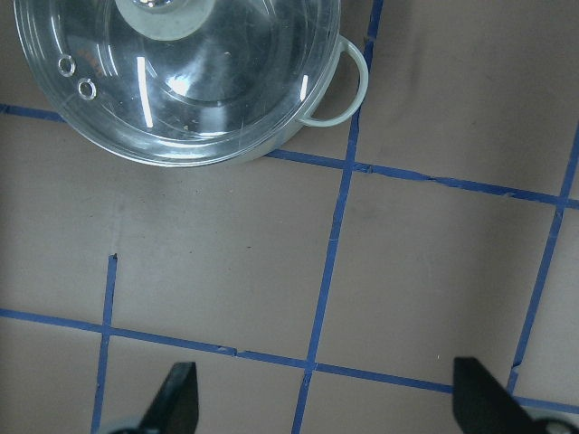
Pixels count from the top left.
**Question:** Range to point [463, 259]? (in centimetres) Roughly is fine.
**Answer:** 47 centimetres, roughly.

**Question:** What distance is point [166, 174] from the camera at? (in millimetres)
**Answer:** 464 millimetres or so.

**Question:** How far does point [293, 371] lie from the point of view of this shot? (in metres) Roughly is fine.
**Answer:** Roughly 0.50 metres.

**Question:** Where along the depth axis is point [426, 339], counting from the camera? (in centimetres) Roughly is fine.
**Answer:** That's 49 centimetres.

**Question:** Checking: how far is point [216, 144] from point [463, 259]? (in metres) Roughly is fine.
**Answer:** Close to 0.30 metres.

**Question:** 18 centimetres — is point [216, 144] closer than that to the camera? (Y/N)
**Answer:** N

